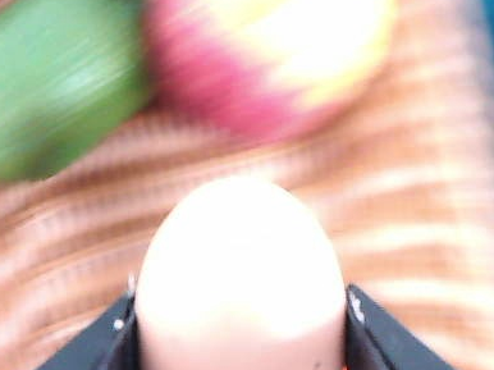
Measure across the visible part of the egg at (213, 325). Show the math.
Physical size ≈ 3.7 cm
Opposite edges: (138, 325), (343, 325)
Size in pixels = 343 − 138 = 205 px
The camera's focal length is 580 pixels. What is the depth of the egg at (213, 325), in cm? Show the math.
Depth = focal length × physical size / size in pixels = 580 × 3.7 / 205 = 10.5 cm
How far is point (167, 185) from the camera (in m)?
0.24
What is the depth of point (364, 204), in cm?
22.0
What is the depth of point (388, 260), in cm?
21.4
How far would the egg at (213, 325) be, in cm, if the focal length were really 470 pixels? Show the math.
Depth = focal length × physical size / size in pixels = 470 × 3.7 / 205 = 8.5 cm
